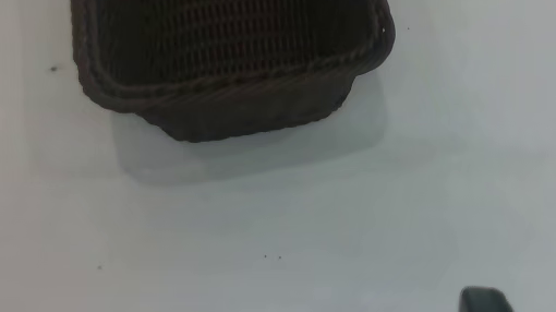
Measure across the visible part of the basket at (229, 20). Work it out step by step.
True size ~ 18.9 cm
Opposite edges: (73, 22), (391, 22)
Size in the image = 391 - 73 = 318 px
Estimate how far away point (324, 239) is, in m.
0.460
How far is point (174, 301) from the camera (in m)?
0.431
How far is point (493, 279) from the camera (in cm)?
45.4
